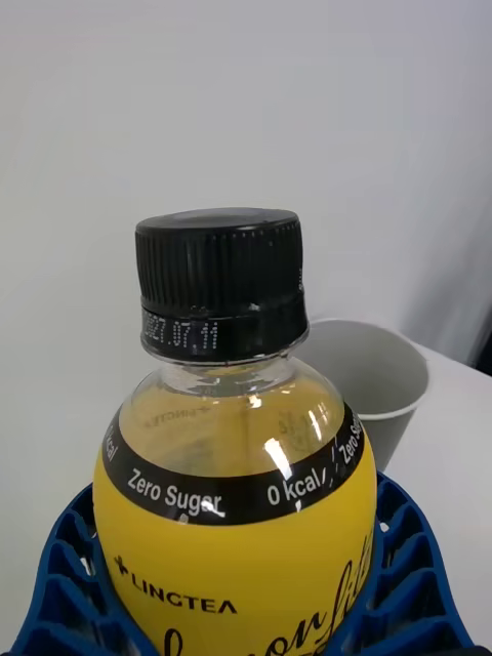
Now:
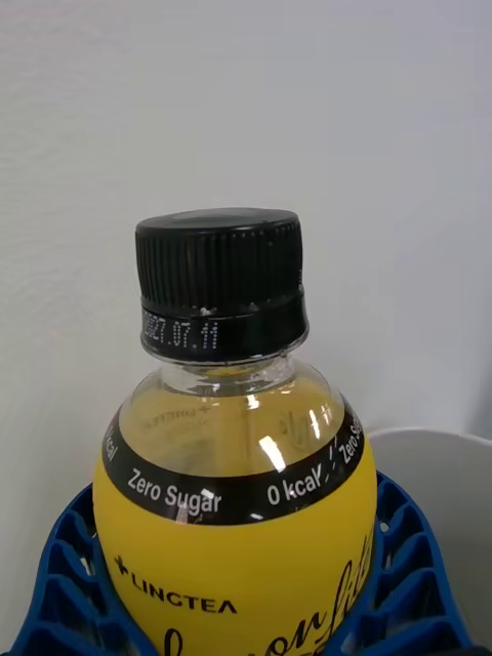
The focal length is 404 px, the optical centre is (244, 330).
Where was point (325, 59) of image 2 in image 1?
[281, 99]
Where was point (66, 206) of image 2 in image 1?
[156, 195]
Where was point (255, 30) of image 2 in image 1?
[242, 94]
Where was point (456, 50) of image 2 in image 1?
[373, 73]
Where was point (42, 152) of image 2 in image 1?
[148, 172]
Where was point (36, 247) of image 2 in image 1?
[144, 214]
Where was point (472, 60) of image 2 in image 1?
[386, 77]
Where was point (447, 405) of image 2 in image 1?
[371, 311]
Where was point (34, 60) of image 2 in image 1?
[146, 134]
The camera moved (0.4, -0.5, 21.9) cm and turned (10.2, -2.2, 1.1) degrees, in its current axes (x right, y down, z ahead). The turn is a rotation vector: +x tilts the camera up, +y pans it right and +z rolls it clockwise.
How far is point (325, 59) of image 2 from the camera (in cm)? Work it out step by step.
Same point in image 1: (281, 99)
Lens distortion: small
Without the rotation = (281, 99) rotated by (-10.2, 2.2, -1.1) degrees = (290, 185)
Shift in y = 185 - 59 = 126 px
Pixels from centre = 185 - 330 = -145 px
Depth = (focal length * move down - pixels from centre * move ahead) / shift = (404 * (-0.5) - (-145) * 21.9) / 126 = (-202 - (-3175.5)) / 126 = 2973.5 / 126 = 23.6 cm
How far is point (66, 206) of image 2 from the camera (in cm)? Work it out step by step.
Same point in image 1: (156, 195)
Lens distortion: small
Without the rotation = (156, 195) rotated by (-10.2, 2.2, -1.1) degrees = (174, 273)
Shift in x = 174 - 66 = 108 px
Pixels from centre = 174 - 244 = -70 px
Depth = (focal length * move right - pixels from centre * move ahead) / shift = (404 * 0.4 - (-70) * 21.9) / 108 = (161.6 - (-1533)) / 108 = 1694.6 / 108 = 15.7 cm
